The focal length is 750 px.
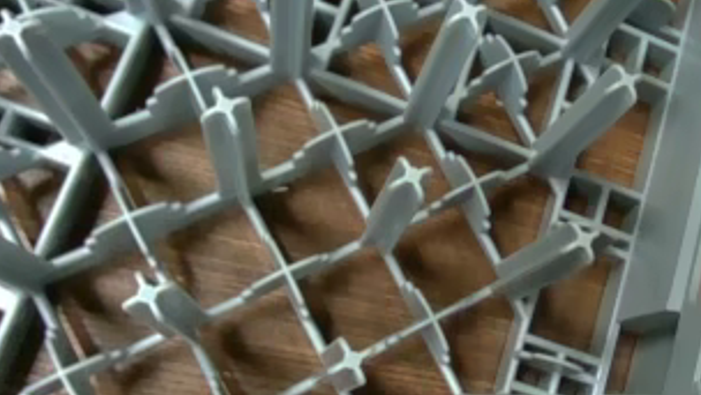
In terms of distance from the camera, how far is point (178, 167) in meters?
0.297

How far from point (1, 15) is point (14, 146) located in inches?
2.08

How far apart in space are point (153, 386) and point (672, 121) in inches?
8.82

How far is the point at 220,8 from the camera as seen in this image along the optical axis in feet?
1.011

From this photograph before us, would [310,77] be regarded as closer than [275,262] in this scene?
No

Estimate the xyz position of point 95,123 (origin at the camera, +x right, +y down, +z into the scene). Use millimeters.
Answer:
(-80, -23, 265)

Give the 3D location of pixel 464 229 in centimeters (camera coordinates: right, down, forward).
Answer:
(4.6, 1.3, 29.8)

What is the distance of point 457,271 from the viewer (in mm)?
294

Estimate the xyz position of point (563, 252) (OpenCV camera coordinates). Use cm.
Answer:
(6.1, 1.6, 20.8)

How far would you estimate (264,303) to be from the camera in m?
0.285

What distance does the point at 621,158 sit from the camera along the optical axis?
31.0cm

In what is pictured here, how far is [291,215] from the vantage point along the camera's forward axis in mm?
296

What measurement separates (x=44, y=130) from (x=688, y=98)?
241 mm

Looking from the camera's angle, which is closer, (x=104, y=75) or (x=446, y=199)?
(x=446, y=199)

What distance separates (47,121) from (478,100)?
6.13 inches

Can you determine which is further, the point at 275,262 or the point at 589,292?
the point at 589,292

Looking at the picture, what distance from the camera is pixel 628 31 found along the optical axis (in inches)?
12.26

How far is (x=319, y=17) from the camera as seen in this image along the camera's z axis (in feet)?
0.997

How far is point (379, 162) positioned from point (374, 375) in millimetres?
82

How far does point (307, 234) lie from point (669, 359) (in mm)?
142

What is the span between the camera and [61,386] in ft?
0.881
